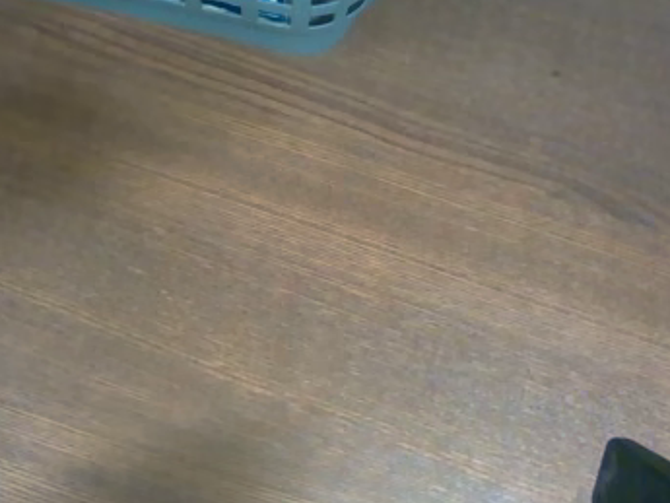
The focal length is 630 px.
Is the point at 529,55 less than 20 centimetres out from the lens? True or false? False.
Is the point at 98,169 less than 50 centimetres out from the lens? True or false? True.
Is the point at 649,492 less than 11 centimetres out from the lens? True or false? True.
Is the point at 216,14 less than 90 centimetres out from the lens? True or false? True.
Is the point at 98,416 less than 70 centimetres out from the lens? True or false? True.
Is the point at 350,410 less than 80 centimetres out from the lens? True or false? True.
